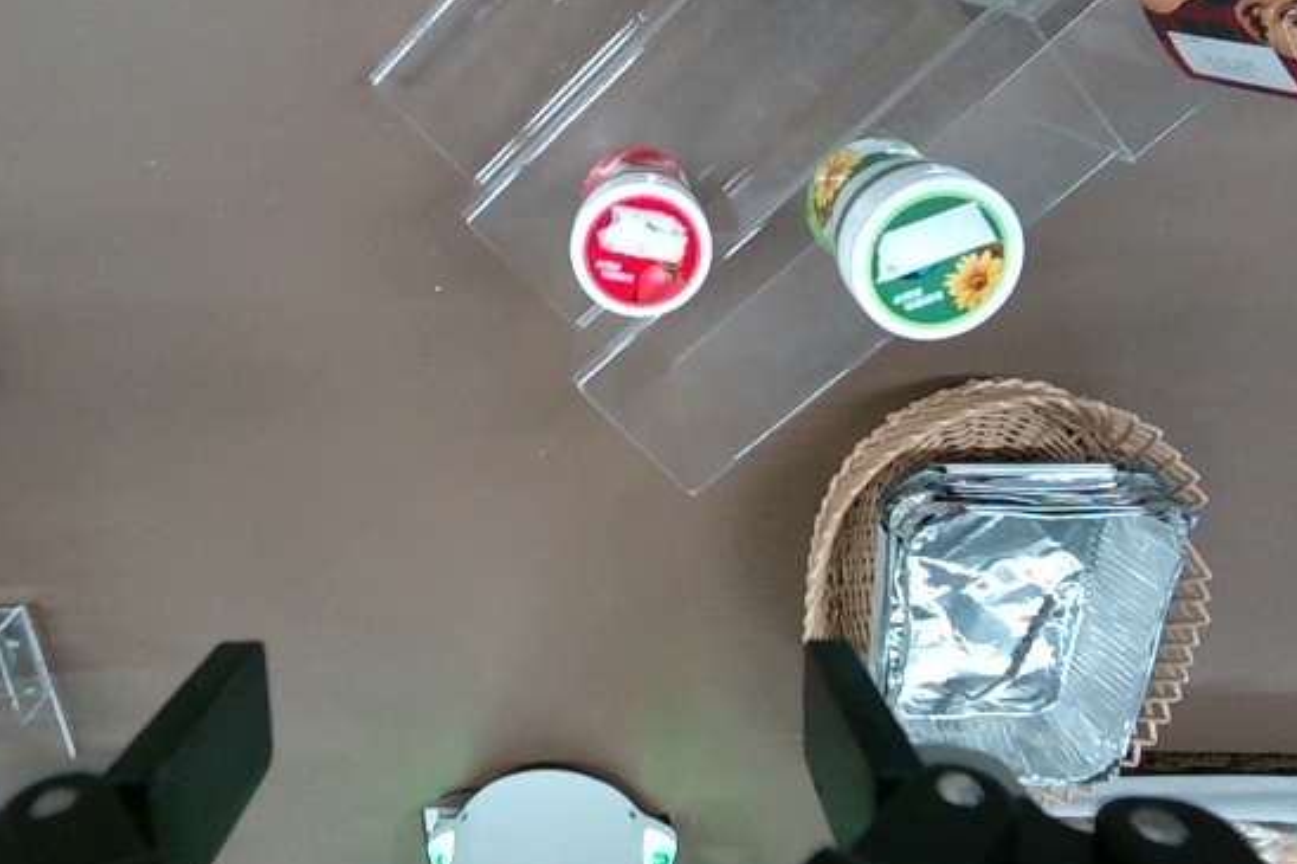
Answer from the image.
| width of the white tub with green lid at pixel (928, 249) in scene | 6.1 cm |
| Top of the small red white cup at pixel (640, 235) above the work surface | 17.1 cm |
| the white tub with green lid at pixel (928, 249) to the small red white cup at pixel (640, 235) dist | 10.9 cm |
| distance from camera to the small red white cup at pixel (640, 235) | 34.8 cm |
